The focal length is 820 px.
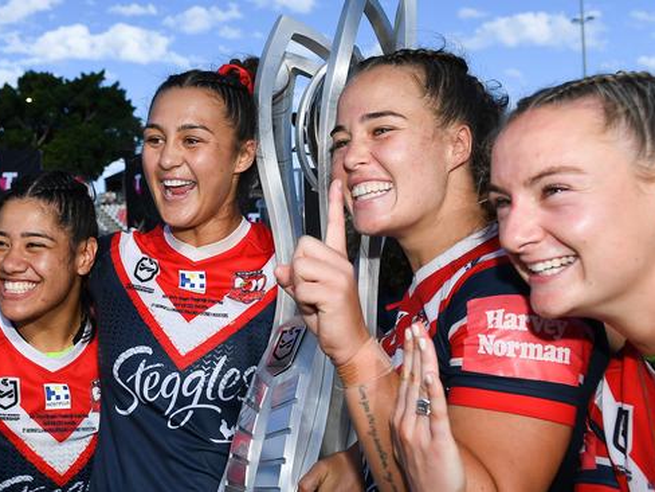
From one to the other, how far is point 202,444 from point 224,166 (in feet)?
2.87

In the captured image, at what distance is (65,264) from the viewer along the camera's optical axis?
2.71 m

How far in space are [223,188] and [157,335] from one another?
52 centimetres

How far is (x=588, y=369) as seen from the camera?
1710mm

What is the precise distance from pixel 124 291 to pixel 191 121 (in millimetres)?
583

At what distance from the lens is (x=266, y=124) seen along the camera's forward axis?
8.55ft

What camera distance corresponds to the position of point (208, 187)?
2.63m

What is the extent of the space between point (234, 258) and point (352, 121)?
33.8 inches

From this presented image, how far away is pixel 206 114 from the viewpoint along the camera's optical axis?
2625 mm

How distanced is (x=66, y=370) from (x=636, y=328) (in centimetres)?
182

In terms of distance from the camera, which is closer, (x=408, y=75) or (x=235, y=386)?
(x=408, y=75)

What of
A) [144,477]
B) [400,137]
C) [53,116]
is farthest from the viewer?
[53,116]

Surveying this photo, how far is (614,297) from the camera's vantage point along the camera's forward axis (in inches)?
59.6

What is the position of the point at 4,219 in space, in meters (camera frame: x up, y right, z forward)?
(0.08, -1.05, 2.70)

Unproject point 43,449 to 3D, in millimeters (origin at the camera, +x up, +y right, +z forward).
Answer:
(-624, -870, 2553)

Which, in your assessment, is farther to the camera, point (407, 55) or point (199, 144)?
point (199, 144)

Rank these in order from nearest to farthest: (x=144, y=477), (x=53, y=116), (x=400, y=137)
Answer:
(x=400, y=137)
(x=144, y=477)
(x=53, y=116)

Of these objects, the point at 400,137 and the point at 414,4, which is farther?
the point at 414,4

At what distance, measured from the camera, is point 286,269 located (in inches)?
69.3

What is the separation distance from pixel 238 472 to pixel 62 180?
1206 mm

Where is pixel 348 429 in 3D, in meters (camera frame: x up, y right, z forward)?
(-0.54, 0.06, 2.43)

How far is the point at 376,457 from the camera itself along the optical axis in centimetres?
172

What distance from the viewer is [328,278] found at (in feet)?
5.44
